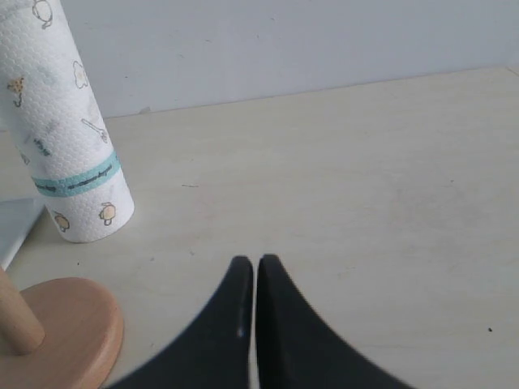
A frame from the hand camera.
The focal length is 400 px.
### Measure the sideways offset of the wooden holder @ [60, 326] from the jaws. Roughly is fine.
Roughly 15 cm to the left.

### Measure the sideways offset of the white paper towel roll @ [49, 111] from the jaws. Roughly is fine.
Roughly 18 cm to the left.

### Compute the up-down displacement of the wooden holder @ [60, 326] from the gripper's pointing axis in the gripper's own frame. Roughly is fine.
Shift 14 cm down to line up.

